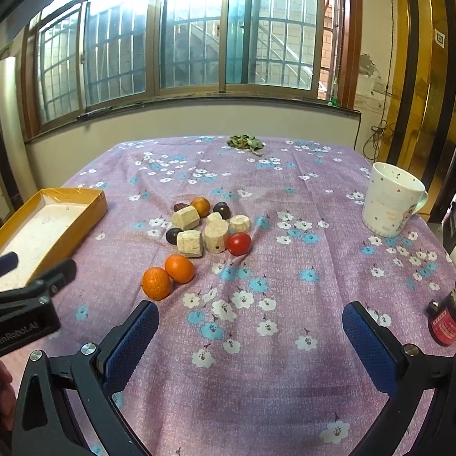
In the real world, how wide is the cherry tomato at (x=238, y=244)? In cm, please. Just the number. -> 3.4
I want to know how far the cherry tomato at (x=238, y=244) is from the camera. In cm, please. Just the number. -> 27.0
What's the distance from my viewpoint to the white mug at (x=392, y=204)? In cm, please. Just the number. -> 28.2
